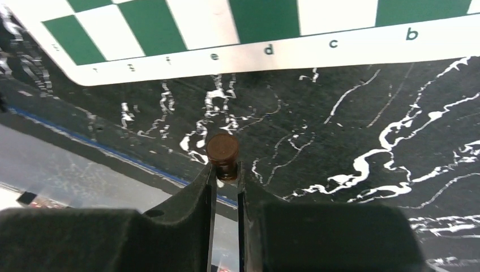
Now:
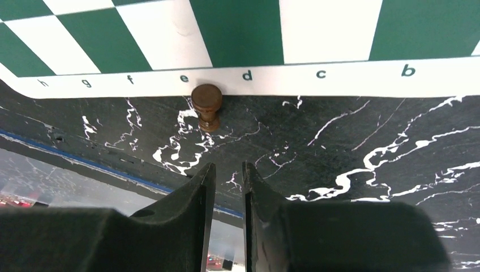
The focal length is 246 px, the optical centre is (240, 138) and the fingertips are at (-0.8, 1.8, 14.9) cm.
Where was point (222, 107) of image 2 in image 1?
[246, 85]
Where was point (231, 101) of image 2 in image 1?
[254, 78]
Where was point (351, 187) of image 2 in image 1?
[369, 172]
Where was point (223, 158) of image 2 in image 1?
[245, 143]
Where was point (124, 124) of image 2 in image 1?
[158, 109]
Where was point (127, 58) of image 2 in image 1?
[168, 40]
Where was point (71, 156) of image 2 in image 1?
[106, 148]
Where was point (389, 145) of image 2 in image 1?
[402, 119]
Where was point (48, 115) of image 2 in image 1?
[94, 103]
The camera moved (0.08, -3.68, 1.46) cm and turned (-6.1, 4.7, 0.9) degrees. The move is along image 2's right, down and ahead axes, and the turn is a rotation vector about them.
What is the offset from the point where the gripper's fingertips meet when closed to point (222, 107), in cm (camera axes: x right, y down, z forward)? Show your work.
Same point in image 1: (246, 85)
Lens distortion: small
With the camera's turn undone = (246, 85) rotated by (6.1, -4.7, -0.9) degrees = (225, 57)
Disparity in y = 57 - 107 = -50 px
Pixels from centre = 57 - 138 = -81 px
Depth = (focal length * move down - pixels from centre * move ahead) / disparity = (246 * (-3.68) - (-81) * 1.46) / (-50) = (-905.28 - (-118.26)) / (-50) = -787.02 / (-50) = 15.7 cm
Right of the camera = (x - centre x) * depth / focal length = (222 - 240) * 15.7 / 246 = -1.1 cm
Down from the camera = (y - centre y) * depth / focal length = (107 - 138) * 15.7 / 246 = -2.0 cm
Offset = (right, down, depth) - fingertips = (-1.1, -2.0, 15.7) - (-0.8, 1.8, 14.9) = (-0.3, -3.8, 0.8) cm
Is that point where the fingertips would close? no
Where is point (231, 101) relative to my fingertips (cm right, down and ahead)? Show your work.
Same point in image 1: (254, 78)
Lens distortion: small
With the camera's turn undone = (254, 78) rotated by (6.1, -4.7, -0.9) degrees = (233, 49)
Disparity in y = 49 - 101 = -52 px
Pixels from centre = 49 - 138 = -89 px
Depth = (focal length * move down - pixels from centre * move ahead) / disparity = (246 * (-3.68) - (-89) * 1.46) / (-52) = (-905.28 - (-129.94)) / (-52) = -775.34 / (-52) = 14.9 cm
Right of the camera = (x - centre x) * depth / focal length = (231 - 240) * 14.9 / 246 = -0.5 cm
Down from the camera = (y - centre y) * depth / focal length = (101 - 138) * 14.9 / 246 = -2.2 cm
Offset = (right, down, depth) - fingertips = (-0.5, -2.2, 14.9) - (-0.8, 1.8, 14.9) = (0.3, -4.0, 0.0) cm
Is that point where the fingertips would close? no
